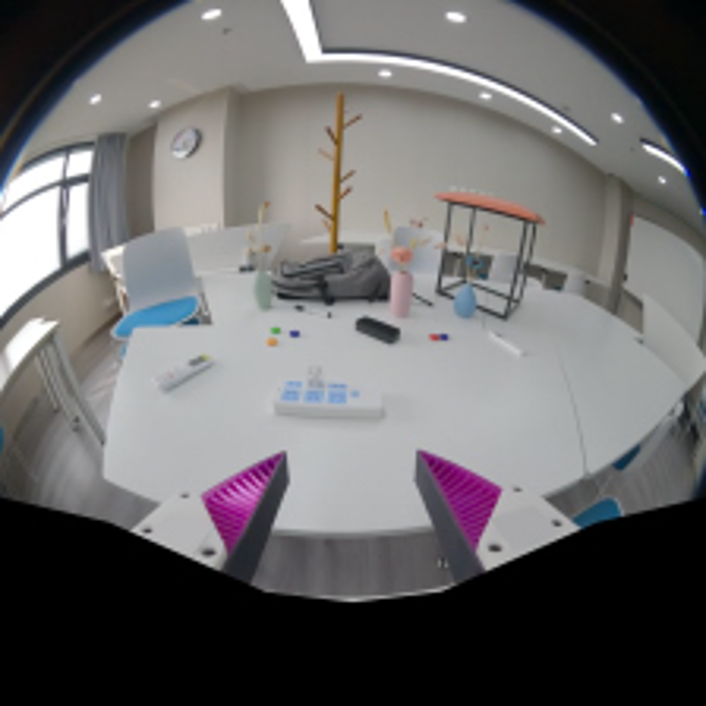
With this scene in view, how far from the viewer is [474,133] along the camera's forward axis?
2132 millimetres

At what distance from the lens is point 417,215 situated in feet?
8.950

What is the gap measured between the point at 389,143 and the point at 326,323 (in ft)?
8.471

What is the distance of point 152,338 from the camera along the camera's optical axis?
0.750 meters

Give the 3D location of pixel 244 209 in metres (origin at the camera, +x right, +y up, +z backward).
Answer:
(-1.213, 1.583, -2.597)

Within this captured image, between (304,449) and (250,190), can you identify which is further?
(250,190)

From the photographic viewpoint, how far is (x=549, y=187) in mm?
2357

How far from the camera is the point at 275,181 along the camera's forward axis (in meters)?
2.453

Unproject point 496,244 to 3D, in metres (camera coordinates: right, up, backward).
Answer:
(1.738, 1.312, -2.847)

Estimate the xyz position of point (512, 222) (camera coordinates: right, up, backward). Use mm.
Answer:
(1940, 1588, -2682)

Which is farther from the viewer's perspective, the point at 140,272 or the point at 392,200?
the point at 392,200

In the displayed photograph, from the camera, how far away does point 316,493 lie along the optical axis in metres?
0.380

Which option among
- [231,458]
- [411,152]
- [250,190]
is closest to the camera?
[231,458]

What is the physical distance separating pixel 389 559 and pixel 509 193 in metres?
3.642

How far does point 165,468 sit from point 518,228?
12.378 feet

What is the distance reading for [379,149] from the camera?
7.624 feet

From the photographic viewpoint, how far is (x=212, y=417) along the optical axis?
496mm

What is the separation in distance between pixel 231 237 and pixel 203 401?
5.049ft

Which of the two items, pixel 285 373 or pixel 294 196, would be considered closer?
pixel 285 373

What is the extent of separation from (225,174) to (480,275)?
3.066 metres

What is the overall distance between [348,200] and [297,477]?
2.889 m

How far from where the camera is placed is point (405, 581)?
2.813ft

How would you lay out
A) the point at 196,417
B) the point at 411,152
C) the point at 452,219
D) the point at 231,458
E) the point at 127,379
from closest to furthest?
1. the point at 231,458
2. the point at 196,417
3. the point at 127,379
4. the point at 411,152
5. the point at 452,219
